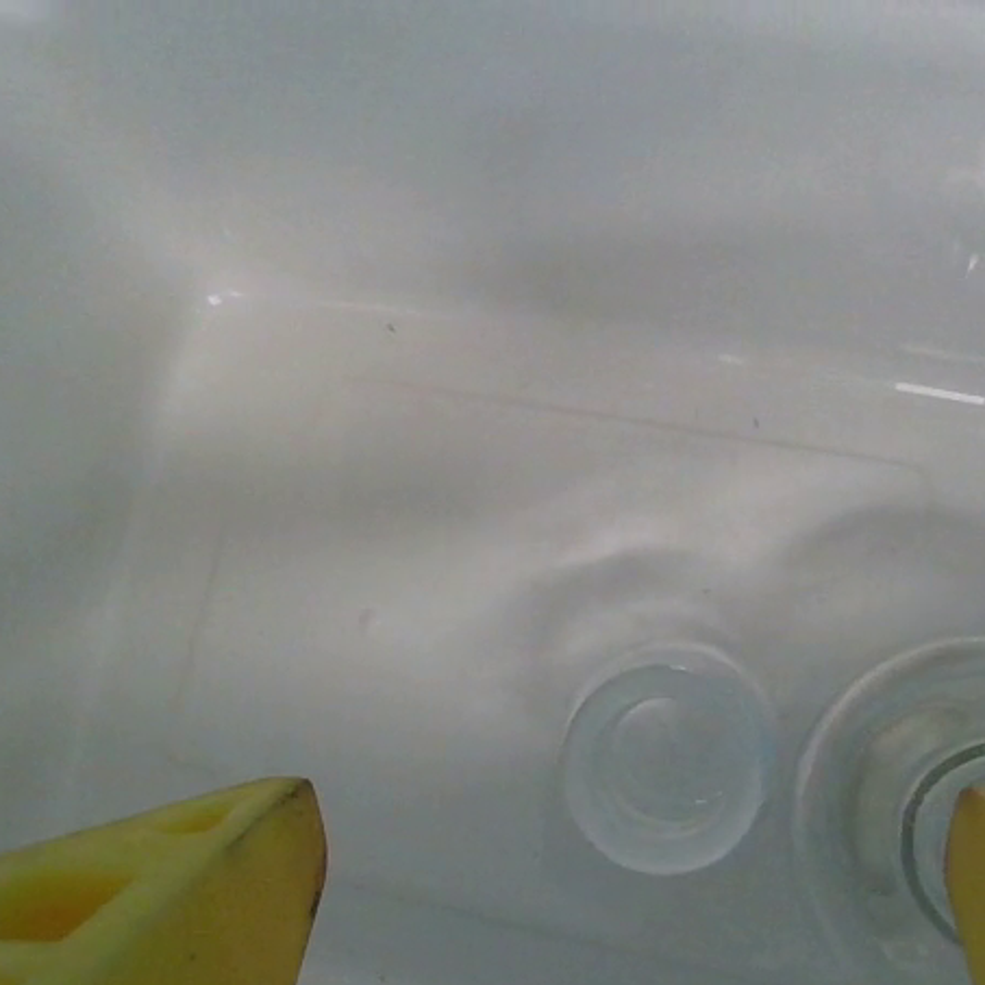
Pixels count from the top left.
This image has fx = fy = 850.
Counting only the direction the gripper points, the white bin seen at x=425, y=379 is ahead of the jaw tips by 16.8 cm.
The side of the gripper that the white bin seen at x=425, y=379 is on is the left.
